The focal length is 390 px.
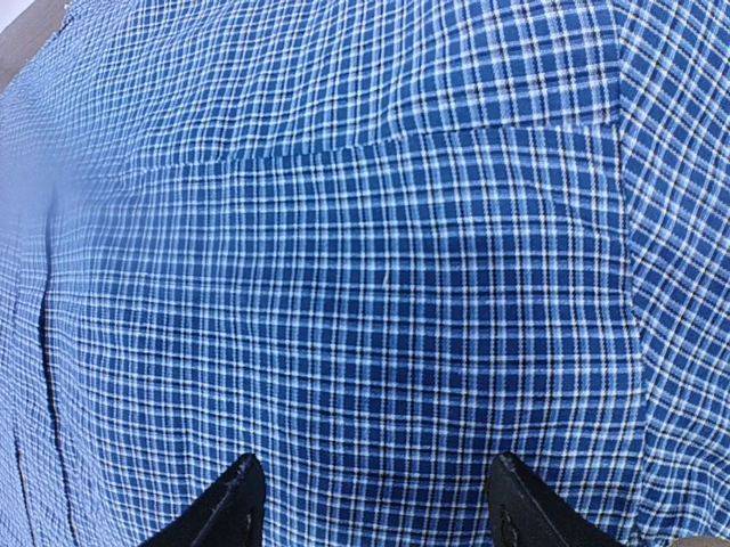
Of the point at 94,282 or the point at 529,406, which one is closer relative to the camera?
the point at 529,406

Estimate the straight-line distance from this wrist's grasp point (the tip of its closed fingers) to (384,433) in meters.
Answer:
0.014

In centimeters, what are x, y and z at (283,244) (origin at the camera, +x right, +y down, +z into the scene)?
(-2.7, -0.8, 11.7)

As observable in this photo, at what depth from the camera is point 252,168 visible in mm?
120

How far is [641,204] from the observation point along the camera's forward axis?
77mm

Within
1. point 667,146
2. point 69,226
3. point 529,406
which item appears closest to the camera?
point 667,146

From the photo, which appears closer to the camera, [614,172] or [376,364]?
[614,172]

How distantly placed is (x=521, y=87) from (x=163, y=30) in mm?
162

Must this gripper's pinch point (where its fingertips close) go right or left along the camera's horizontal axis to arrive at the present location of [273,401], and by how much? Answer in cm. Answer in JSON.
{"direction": "left", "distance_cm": 3.2}

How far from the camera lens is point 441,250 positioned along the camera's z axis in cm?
10.3

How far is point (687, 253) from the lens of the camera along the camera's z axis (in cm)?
7.4

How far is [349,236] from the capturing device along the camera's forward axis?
0.365 ft

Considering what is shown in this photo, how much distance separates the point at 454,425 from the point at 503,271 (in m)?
0.043

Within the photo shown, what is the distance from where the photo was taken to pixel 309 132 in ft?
0.372

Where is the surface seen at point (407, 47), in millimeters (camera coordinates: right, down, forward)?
(11, -64, 98)

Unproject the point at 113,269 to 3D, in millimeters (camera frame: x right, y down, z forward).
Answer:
(-103, -1, 131)

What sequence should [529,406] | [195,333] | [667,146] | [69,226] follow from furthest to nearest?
1. [69,226]
2. [195,333]
3. [529,406]
4. [667,146]

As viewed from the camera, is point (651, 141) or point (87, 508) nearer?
point (651, 141)

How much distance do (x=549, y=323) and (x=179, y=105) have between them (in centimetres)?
15.1

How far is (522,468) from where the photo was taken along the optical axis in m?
0.079

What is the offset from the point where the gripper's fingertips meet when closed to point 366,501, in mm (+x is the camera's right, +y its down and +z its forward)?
(-3, 13, 8)

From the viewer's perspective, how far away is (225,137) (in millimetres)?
124

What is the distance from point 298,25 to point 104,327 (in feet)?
0.451

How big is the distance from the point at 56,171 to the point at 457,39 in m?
0.204

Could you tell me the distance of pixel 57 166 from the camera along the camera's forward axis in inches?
6.13

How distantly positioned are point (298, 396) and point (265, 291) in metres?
0.033

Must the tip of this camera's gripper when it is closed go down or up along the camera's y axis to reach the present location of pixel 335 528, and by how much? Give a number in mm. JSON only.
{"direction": "down", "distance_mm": 25}
